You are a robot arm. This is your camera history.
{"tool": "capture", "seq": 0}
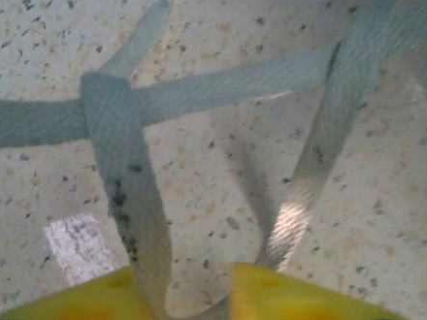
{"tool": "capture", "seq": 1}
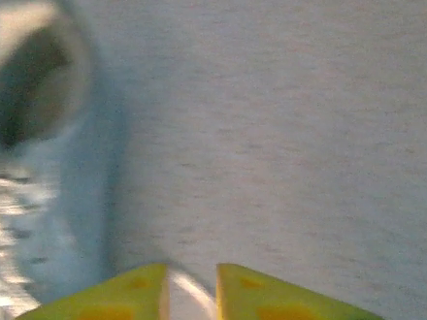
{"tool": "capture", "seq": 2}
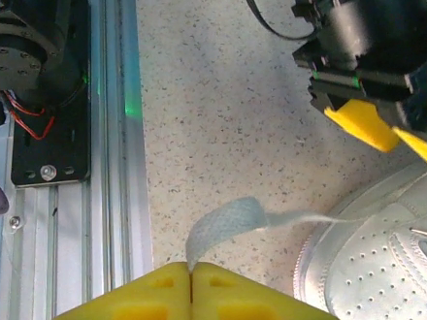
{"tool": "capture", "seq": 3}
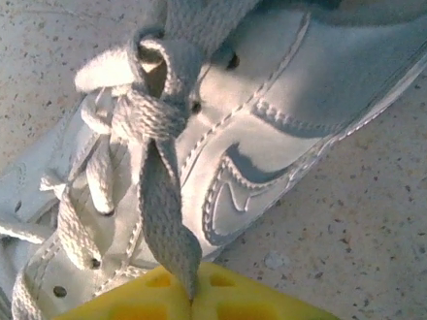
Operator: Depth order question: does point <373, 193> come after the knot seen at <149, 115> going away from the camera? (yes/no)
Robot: Yes.
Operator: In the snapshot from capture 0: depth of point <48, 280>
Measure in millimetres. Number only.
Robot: 116
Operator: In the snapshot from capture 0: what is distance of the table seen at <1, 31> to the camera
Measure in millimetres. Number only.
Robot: 135
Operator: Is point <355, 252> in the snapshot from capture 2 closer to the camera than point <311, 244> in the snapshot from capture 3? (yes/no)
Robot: No.
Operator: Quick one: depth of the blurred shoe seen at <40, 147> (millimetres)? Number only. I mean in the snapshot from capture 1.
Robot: 176
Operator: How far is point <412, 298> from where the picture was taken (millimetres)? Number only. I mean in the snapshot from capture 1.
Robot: 273
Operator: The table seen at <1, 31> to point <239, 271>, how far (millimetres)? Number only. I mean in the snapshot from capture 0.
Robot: 123
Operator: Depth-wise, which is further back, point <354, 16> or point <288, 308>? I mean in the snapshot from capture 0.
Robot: point <354, 16>
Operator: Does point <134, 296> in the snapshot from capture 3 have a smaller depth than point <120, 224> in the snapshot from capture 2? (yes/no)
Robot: Yes.
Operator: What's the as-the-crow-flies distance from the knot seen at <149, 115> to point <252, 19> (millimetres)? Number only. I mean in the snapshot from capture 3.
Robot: 32
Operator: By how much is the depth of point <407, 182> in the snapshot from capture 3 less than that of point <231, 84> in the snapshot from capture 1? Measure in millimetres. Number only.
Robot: 142
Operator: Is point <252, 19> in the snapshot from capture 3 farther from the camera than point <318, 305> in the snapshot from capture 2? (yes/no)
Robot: No.
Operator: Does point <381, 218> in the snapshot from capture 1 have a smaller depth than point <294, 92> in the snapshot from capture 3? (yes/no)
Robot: No.
